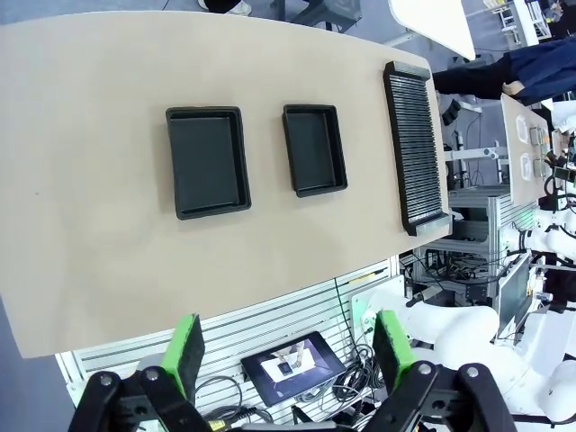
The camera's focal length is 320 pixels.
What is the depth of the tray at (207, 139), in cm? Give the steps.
Real size ≈ 19.1 cm
Opposite edges: (202, 107), (214, 214)
Size in pixels = √((214 - 202)² + (214 - 107)²) = 108 px
Depth = focal length × real size / size in pixels = 320 × 19.1 / 108 = 56.6 cm
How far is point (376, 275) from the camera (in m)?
1.006
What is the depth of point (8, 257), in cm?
38.5
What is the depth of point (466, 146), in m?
2.792
